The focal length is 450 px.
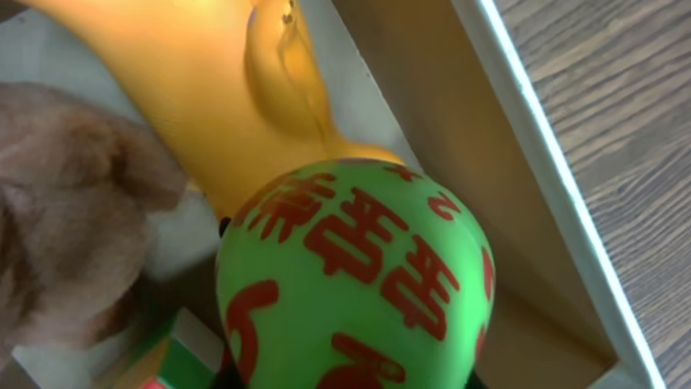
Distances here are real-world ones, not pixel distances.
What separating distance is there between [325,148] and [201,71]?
36mm

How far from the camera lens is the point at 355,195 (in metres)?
0.076

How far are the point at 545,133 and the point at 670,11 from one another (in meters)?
0.178

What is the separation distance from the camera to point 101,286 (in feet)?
0.421

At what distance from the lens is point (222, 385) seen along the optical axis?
69 mm

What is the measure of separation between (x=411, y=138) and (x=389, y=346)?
0.134 metres

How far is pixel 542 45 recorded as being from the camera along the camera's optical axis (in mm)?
199

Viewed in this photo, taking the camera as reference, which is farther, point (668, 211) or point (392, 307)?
point (668, 211)

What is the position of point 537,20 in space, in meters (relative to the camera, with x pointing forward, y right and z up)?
(0.197, 0.085, 0.077)

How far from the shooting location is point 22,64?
0.165 metres

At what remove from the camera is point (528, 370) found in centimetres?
13.7

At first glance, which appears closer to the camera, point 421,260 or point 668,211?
point 421,260

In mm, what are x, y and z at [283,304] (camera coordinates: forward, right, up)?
(64, -9, -16)

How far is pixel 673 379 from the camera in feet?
0.791

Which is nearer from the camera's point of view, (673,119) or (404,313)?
(404,313)

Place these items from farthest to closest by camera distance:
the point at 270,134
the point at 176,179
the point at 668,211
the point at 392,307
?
the point at 668,211
the point at 176,179
the point at 270,134
the point at 392,307

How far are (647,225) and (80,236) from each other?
0.803 ft

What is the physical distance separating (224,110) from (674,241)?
0.770ft

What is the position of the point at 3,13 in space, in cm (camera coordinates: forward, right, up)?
(15.7, -11.8, 6.2)

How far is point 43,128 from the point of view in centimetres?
11.0

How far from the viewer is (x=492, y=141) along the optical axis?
0.115 m

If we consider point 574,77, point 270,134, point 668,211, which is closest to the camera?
point 270,134

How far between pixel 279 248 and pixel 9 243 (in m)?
0.072
